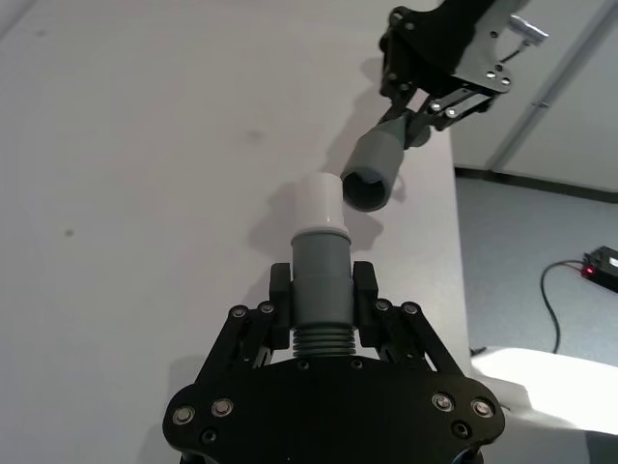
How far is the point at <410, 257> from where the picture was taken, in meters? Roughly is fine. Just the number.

0.33

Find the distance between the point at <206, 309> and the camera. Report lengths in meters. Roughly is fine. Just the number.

0.27

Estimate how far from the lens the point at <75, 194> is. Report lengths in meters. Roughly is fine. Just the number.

0.30

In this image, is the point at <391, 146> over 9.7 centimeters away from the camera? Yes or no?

Yes.

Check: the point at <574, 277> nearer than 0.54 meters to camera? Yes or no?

No.

